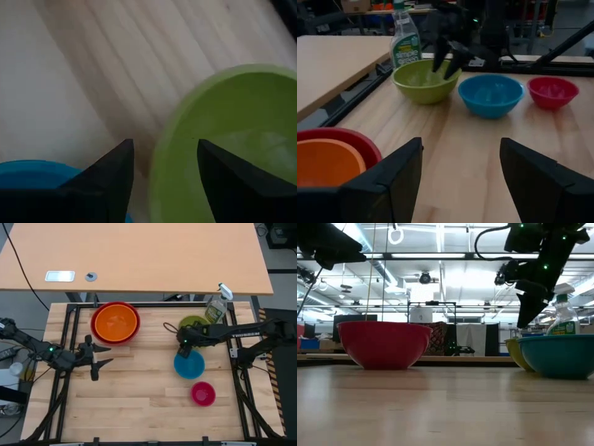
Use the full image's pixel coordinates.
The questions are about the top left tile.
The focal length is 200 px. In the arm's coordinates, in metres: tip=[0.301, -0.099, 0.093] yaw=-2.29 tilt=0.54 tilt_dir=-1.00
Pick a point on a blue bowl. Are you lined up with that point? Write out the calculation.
Blue bowl: pixel (15, 173)
Where the gripper would land: (140, 145)
Offset right in the image ≈ -0.086 m
Offset up in the image ≈ -0.017 m
Image right, in the arm's axes = (cos(yaw), sin(yaw)) = (cos(-2.29), sin(-2.29)) = (-0.659, -0.752)
Image up, in the arm's axes = (-sin(yaw), cos(yaw)) = (0.752, -0.659)
Move = offset right · image right + offset up · image up = -0.086 · (-0.659, -0.752) + (-0.017) · (0.752, -0.659) = (0.044, 0.076) m
Goal = tip + move = (0.301, -0.099) + (0.044, 0.076) = (0.345, -0.023) m
Length of the move = √(0.044² + 0.076²) = 0.088 m
Lined up (within 0.02 m)? 0.088 ≥ 0.02, so no
